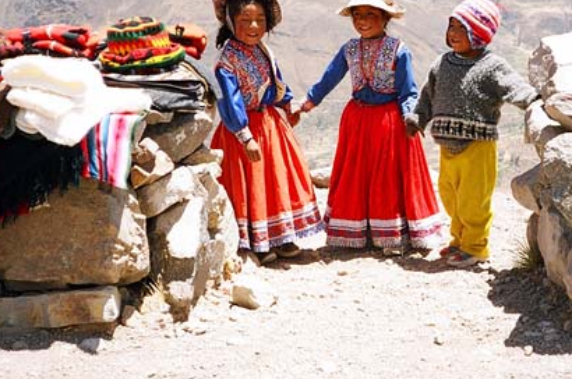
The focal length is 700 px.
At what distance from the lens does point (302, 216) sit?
4480 mm

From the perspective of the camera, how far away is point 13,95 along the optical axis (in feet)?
9.79

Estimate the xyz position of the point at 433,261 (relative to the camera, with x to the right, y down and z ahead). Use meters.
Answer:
(0.94, 0.46, 4.43)

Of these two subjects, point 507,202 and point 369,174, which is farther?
point 507,202

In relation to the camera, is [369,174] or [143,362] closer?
[143,362]

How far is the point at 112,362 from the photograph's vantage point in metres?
3.18

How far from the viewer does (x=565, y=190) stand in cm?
312

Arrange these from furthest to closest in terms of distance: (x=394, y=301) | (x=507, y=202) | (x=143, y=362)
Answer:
(x=507, y=202)
(x=394, y=301)
(x=143, y=362)

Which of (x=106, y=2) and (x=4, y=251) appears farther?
(x=106, y=2)

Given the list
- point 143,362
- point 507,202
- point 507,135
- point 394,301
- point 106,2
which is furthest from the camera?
point 106,2

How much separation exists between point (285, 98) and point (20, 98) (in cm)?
180

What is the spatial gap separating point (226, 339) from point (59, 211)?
3.24 ft

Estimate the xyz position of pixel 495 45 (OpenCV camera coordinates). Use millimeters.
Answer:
(16658, -11460, 53941)

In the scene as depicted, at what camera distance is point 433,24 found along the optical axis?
64008 millimetres

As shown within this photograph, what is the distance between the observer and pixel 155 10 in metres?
65.5

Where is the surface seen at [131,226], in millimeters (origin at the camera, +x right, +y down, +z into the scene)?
(-724, 172, 3387)

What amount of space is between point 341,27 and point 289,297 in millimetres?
54227

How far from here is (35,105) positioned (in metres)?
2.97

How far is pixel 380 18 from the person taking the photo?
4.16 metres

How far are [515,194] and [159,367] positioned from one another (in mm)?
2235

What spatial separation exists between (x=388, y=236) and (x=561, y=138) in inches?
58.7

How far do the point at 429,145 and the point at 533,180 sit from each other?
24.9 m

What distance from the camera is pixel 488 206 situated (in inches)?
167
